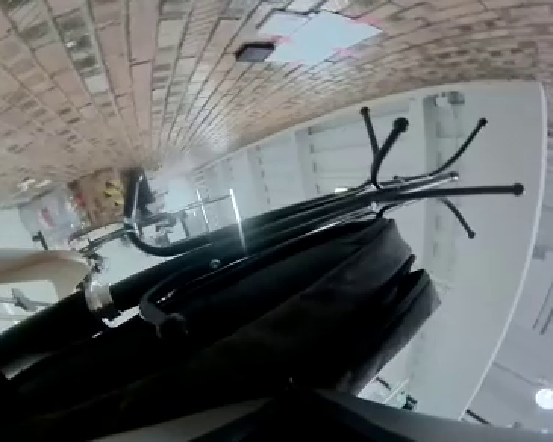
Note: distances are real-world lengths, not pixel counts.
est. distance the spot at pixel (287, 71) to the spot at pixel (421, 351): 8 ft
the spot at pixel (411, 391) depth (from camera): 6 ft
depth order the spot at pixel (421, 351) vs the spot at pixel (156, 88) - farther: the spot at pixel (421, 351)
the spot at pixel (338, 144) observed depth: 8 ft
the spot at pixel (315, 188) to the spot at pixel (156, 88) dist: 7 ft
